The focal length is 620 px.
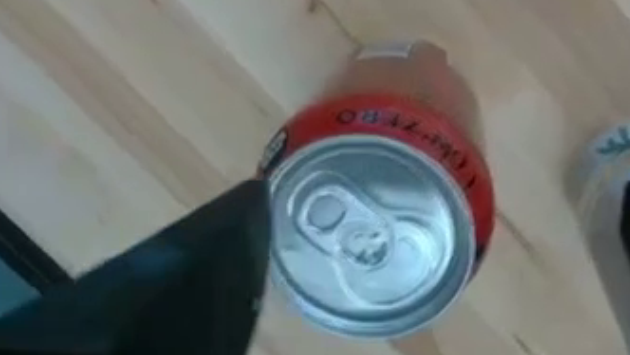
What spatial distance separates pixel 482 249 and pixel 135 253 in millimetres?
95

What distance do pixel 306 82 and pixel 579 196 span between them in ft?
0.41

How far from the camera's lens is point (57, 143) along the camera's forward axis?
305 millimetres

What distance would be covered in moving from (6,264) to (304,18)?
0.700 ft

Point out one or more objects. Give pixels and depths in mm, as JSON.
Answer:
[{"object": "red aluminium can", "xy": [376, 221], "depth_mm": 148}]

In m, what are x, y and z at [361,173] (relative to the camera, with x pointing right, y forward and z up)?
(0.011, 0.145, 0.001)

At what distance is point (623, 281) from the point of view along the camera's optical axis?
178 mm

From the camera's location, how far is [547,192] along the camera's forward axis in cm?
26.0

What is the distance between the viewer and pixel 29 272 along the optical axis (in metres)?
0.33

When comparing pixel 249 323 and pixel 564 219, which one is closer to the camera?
pixel 249 323

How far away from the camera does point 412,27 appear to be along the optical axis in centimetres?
24.8

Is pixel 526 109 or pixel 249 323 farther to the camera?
pixel 526 109

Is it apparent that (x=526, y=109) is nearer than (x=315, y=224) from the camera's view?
No

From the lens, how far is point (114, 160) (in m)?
0.30

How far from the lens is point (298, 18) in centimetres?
25.8

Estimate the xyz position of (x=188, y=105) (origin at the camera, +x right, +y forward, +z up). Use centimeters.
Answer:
(-5.5, 28.3, 3.3)

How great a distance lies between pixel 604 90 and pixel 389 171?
0.14 m

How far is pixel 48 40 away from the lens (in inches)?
11.30
